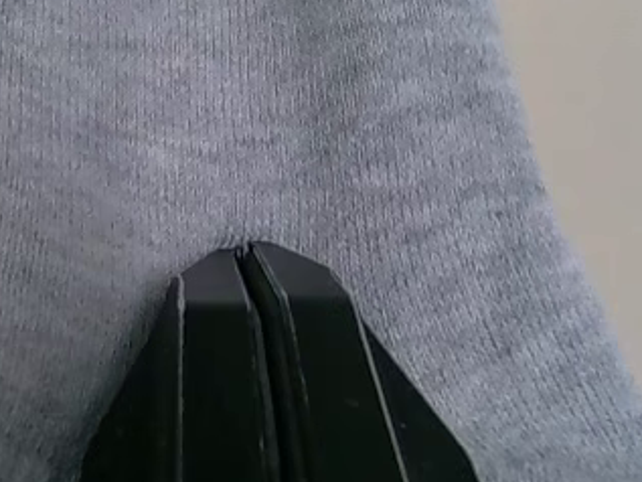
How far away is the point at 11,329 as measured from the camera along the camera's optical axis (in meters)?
0.075

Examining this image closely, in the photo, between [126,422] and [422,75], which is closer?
[126,422]

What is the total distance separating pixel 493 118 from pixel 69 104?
0.053 metres

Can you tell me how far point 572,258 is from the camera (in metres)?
0.099

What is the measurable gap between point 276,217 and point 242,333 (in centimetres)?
2.9

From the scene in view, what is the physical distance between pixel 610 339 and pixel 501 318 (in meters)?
0.013

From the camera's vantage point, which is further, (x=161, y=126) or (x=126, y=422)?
(x=161, y=126)

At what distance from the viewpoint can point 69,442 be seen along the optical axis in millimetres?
72

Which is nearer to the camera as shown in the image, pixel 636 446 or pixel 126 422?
pixel 126 422

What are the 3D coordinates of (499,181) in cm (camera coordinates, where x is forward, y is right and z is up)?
(10.1, 2.1, 0.7)

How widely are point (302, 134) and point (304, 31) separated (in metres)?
0.015

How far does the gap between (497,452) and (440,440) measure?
2.5 cm

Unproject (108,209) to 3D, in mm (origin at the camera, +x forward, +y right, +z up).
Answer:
(89, -25, 4)

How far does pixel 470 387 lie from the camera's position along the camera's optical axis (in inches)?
3.61

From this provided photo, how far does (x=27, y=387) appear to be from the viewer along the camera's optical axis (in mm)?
73

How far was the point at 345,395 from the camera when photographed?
6.6cm

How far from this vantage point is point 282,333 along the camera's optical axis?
0.232ft

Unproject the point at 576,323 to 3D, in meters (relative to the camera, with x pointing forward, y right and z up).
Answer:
(0.096, 0.029, -0.009)

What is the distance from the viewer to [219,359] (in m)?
0.066

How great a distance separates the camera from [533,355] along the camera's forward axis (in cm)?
9.4
